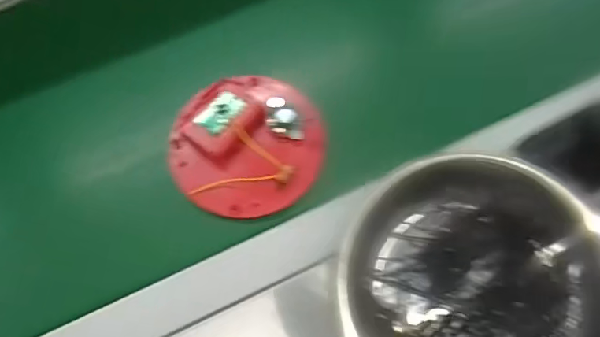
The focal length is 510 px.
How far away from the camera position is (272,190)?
1.334 ft

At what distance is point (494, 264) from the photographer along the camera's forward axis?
373mm

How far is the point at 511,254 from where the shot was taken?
1.224 feet

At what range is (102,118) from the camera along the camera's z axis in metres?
0.904

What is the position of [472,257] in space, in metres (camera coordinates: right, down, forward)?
(0.128, 0.066, 0.376)

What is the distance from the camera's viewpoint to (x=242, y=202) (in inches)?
15.59

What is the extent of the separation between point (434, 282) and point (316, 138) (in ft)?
0.480

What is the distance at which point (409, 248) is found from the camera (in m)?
0.381

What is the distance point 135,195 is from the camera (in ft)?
3.080

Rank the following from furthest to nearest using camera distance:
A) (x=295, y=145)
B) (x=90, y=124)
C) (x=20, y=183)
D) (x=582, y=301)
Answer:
(x=90, y=124), (x=20, y=183), (x=295, y=145), (x=582, y=301)

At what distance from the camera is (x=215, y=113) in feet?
1.346

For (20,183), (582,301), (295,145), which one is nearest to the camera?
(582,301)

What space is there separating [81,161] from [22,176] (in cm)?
10.5

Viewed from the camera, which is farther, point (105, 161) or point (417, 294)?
point (105, 161)

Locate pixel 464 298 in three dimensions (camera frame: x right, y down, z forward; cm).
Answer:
(12.0, 9.5, 37.1)

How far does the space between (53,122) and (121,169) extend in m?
0.142

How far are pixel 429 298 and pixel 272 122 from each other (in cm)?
18.3

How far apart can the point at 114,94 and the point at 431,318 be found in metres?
0.731

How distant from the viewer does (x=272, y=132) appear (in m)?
0.419

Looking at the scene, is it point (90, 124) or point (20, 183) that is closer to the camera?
point (20, 183)

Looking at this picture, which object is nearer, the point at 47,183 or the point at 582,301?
the point at 582,301

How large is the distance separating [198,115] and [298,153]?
88mm

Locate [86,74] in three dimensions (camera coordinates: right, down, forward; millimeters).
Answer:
(-366, -161, 871)
